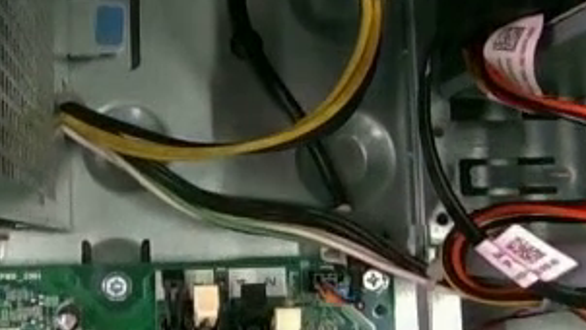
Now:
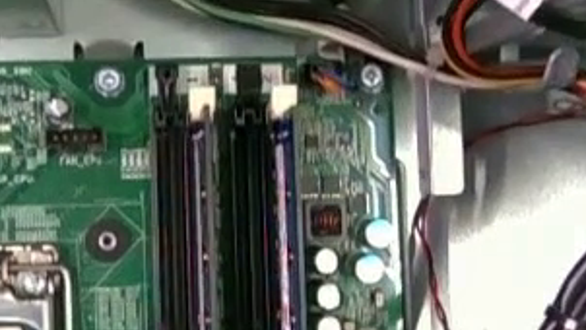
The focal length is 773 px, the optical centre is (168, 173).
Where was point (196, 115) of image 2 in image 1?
[201, 322]
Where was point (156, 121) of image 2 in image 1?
[162, 328]
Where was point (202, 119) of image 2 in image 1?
out of view
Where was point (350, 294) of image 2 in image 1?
out of view
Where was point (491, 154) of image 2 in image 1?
out of view
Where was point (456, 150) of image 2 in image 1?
out of view
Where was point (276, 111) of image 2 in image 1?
out of view
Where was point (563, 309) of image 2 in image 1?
out of view
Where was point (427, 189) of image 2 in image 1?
out of view
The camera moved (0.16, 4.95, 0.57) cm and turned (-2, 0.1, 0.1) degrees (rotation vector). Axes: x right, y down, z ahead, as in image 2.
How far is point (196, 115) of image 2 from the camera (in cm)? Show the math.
Match in image 1: (201, 322)
Lens distortion: small
Without the rotation = (201, 322) rotated by (2, -0.1, -0.1) degrees = (200, 294)
Disparity in y = 294 - 115 = 179 px
Pixels from centre = 294 - 173 = 121 px
Depth = (focal length · move down - pixels from centre · move ahead) / disparity = (773 · 4.95 - 121 · 0.57) / 179 = (3826.35 - 68.97) / 179 = 3757.38 / 179 = 21.0 cm
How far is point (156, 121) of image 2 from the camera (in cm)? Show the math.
Match in image 1: (162, 328)
Lens distortion: small
Without the rotation = (162, 328) rotated by (2, -0.1, -0.1) degrees = (161, 300)
Disparity in y = 300 - 121 = 179 px
Pixels from centre = 300 - 173 = 127 px
Depth = (focal length · move down - pixels from centre · move ahead) / disparity = (773 · 4.95 - 127 · 0.57) / 179 = (3826.35 - 72.39) / 179 = 3753.96 / 179 = 21.0 cm
